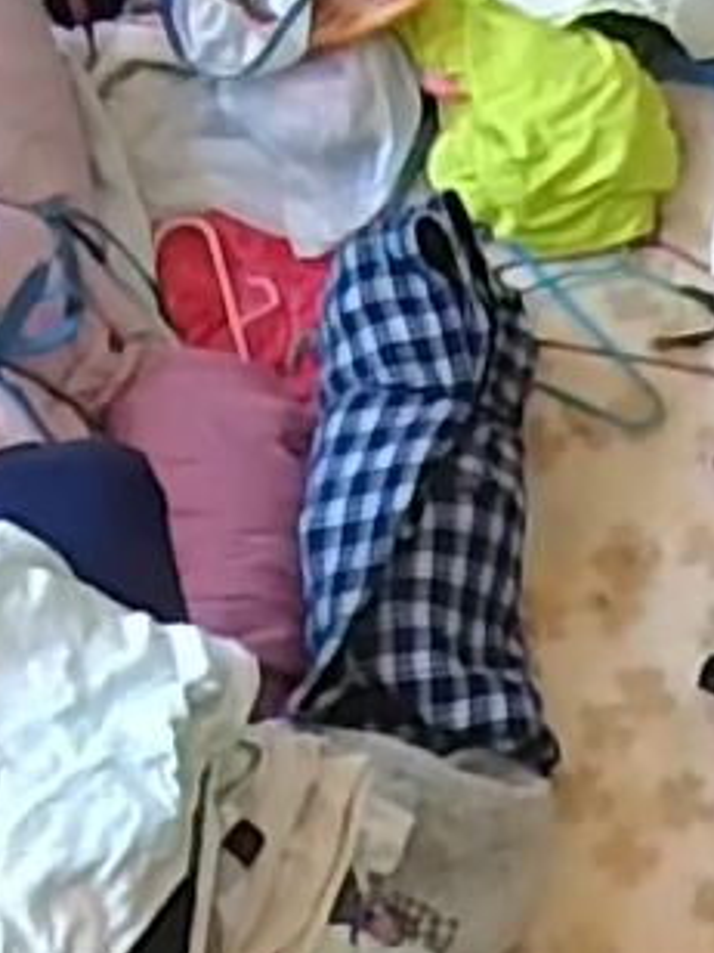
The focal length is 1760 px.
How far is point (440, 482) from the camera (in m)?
0.81
